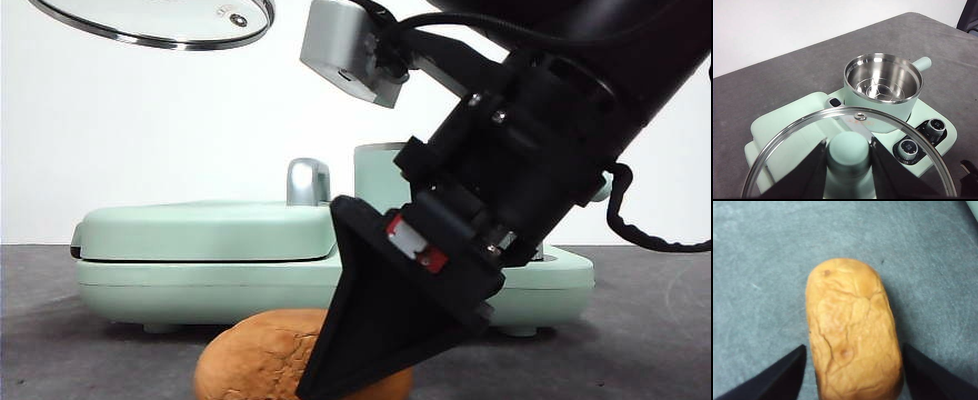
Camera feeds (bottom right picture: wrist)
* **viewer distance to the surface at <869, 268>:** 0.118 metres.
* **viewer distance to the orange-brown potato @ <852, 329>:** 0.101 metres.
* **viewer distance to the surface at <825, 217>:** 0.178 metres.
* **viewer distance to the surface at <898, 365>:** 0.098 metres.
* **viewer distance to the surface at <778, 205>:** 0.187 metres.
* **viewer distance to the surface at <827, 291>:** 0.108 metres.
